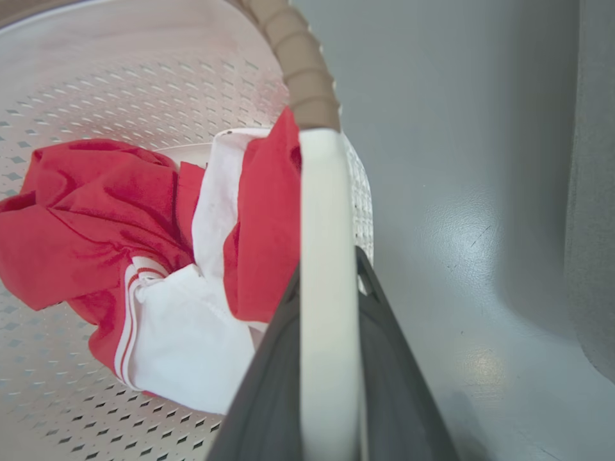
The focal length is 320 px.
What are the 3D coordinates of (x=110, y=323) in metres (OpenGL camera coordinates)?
(-0.122, -0.058, -0.198)

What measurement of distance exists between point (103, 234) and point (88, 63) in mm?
91

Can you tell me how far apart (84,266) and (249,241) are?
11.1 centimetres

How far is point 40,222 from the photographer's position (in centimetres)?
17.6

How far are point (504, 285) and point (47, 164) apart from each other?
0.327 meters

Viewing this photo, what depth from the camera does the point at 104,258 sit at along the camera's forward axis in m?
0.186

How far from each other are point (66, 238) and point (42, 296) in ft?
0.137

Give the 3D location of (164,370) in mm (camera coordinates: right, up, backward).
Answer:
(-84, -83, -188)

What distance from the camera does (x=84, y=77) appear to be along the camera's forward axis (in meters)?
0.172

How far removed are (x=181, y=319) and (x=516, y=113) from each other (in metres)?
0.283

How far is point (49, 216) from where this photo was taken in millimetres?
175

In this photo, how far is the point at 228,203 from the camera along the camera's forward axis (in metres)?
0.182

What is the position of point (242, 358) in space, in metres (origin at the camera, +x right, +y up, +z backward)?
(-0.036, -0.072, -0.178)

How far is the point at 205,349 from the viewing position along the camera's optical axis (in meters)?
0.181

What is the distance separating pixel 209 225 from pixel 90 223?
67mm

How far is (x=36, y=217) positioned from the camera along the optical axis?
176 mm

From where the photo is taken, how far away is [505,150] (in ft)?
0.776

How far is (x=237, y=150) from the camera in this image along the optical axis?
0.602 ft
